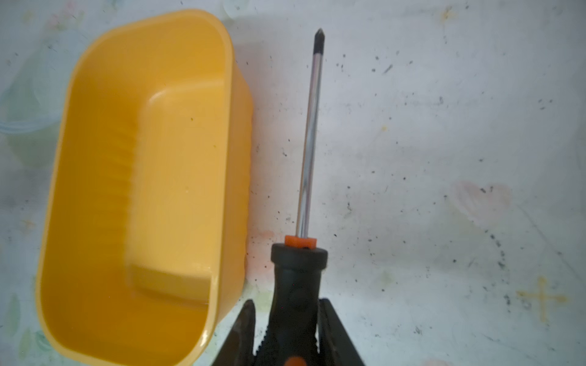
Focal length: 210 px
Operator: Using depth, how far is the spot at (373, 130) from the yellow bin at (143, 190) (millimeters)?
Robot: 241 millimeters
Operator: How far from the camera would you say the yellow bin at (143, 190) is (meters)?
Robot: It's about 0.224 meters away.
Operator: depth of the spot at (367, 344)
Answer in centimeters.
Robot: 15.8 centimeters, roughly.
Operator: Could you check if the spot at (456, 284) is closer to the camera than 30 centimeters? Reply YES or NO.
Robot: YES.
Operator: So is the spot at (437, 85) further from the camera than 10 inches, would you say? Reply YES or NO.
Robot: NO.
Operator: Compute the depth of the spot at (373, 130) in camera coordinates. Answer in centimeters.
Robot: Estimated at 17.6 centimeters.
